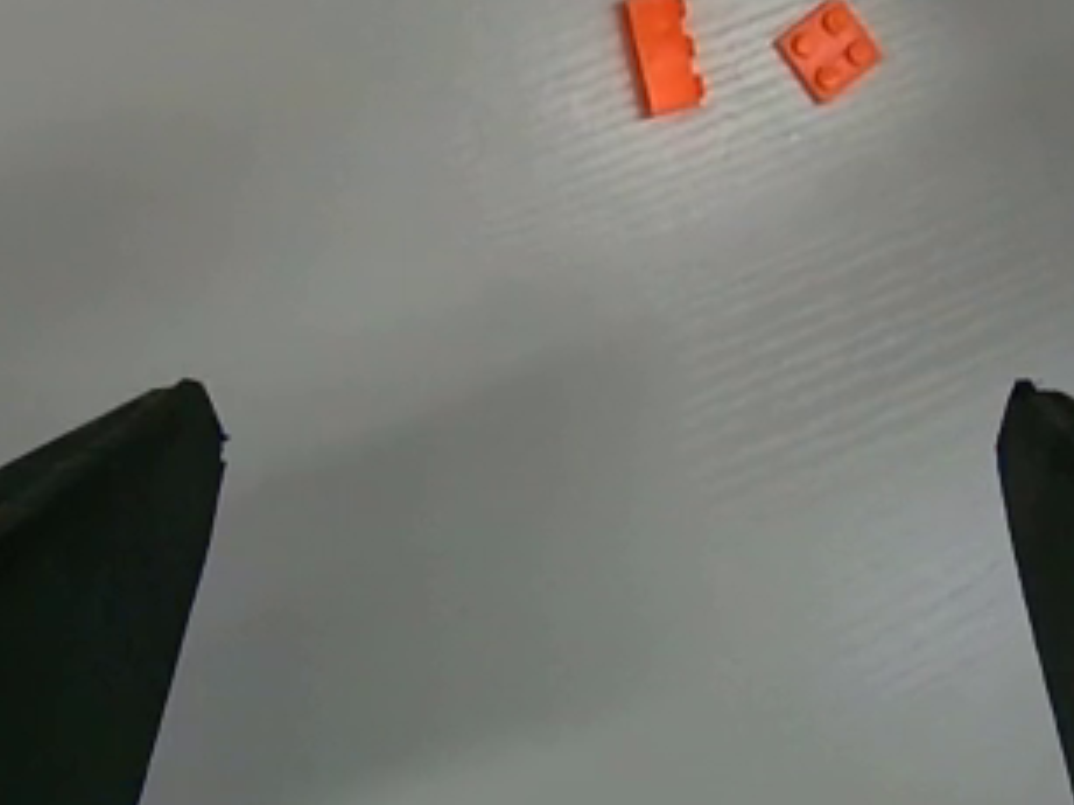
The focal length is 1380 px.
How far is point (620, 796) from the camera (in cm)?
28.0
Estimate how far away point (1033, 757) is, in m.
0.295
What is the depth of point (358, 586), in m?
0.268
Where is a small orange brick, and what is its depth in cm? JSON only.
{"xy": [827, 47], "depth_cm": 27.7}
